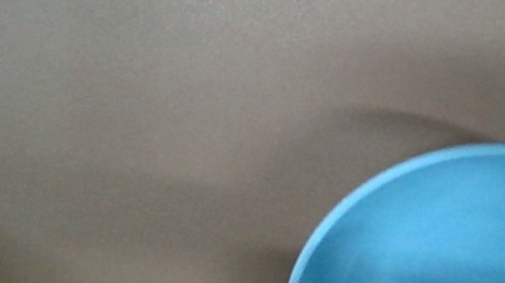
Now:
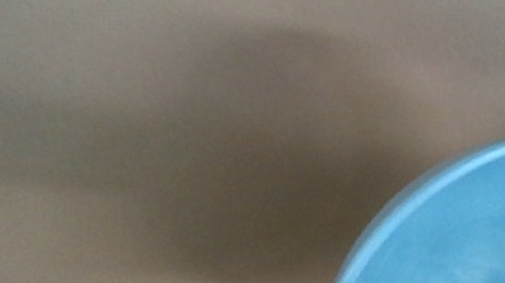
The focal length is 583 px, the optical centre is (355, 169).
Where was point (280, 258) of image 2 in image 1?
out of view
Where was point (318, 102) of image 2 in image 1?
out of view
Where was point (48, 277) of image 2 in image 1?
out of view
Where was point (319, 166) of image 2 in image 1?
out of view
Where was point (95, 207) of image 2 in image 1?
out of view
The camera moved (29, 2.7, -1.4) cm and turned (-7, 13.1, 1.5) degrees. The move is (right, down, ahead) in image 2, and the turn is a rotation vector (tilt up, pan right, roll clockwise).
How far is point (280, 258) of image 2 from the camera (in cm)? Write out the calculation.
Same point in image 1: out of view, so can't triangulate
Estimated depth ≈ 31.1 cm
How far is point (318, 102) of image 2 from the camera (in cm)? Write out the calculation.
Same point in image 1: out of view, so can't triangulate
Estimated depth ≈ 28.3 cm
